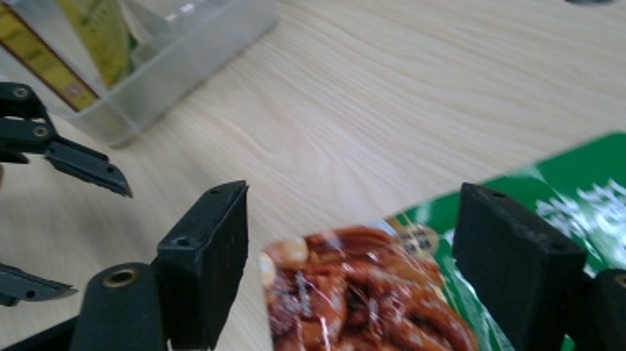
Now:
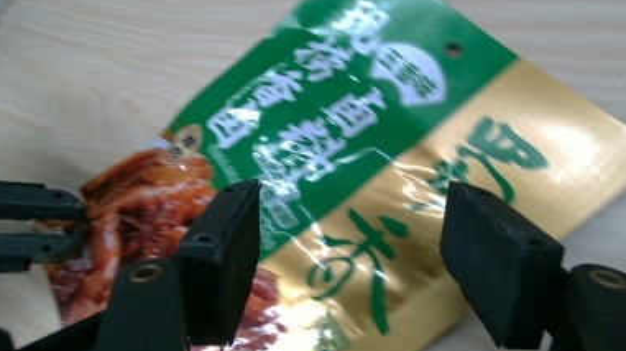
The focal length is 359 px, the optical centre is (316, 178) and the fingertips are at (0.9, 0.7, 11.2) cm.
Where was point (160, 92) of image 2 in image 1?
[388, 178]
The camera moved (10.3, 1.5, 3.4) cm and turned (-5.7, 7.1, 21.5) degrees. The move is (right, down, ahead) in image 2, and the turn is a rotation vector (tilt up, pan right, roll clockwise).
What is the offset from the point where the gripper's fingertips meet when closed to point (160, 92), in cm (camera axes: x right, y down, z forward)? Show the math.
Match in image 1: (388, 178)
Lens distortion: small
With the camera's turn undone = (388, 178) rotated by (5.7, -7.1, -21.5) degrees = (332, 125)
Disparity in x = 332 - 160 = 172 px
Pixels from centre = 332 - 316 = 16 px
Depth = (focal length * move right - pixels from centre * move ahead) / disparity = (359 * 10.3 - 16 * 3.4) / 172 = (3697.7 - 54.4) / 172 = 3643.3 / 172 = 21.2 cm
Right of the camera = (x - centre x) * depth / focal length = (160 - 316) * 21.2 / 359 = -9.2 cm
Down from the camera = (y - centre y) * depth / focal length = (92 - 178) * 21.2 / 359 = -5.1 cm
From the fingertips = (right, down, depth) - fingertips = (-9.2, -5.1, 21.2) - (0.9, 0.7, 11.2) = (-10.1, -5.8, 10.0) cm
Between the fingers? no
